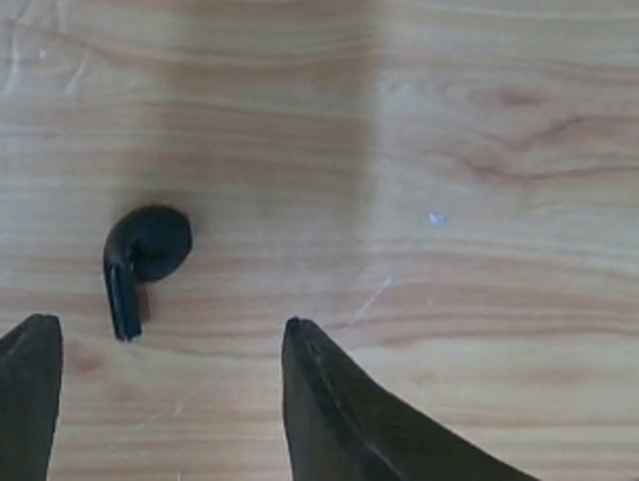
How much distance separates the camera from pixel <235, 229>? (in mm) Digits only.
170
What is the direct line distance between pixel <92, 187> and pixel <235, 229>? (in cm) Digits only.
3.1
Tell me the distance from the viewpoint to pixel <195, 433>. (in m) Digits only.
0.193
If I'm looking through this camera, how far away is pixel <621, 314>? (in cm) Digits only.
19.0
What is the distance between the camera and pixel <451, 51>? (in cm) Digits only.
15.8
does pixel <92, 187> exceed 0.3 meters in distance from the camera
no
